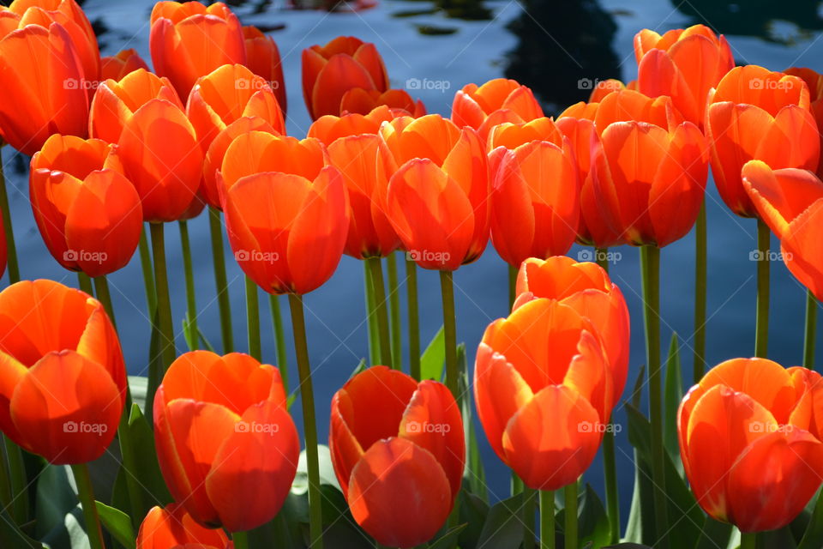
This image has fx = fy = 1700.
The flower cup shape @ (543, 391) has a depth from the camera of 584 mm.
Pixel (10, 389) appears at a camera distance of 631 mm.
When pixel (603, 147) and pixel (511, 442) are compared by distance to the camera, the closer is pixel (511, 442).
The estimated depth of pixel (240, 159) from the camera is 682 mm.
The distance separating the tulip flower @ (225, 438) and the flower cup shape @ (543, 391) is roughly 113 mm.
